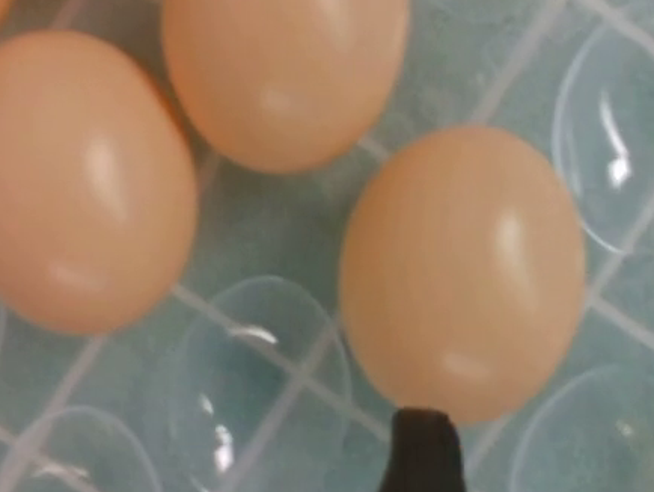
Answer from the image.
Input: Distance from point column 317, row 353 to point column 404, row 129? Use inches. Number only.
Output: 2.0
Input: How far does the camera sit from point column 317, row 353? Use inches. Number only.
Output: 7.7
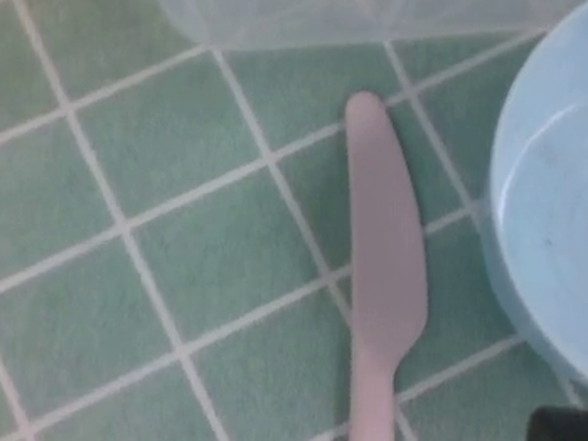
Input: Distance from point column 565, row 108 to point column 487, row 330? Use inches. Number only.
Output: 2.8
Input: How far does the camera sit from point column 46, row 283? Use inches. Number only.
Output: 11.4
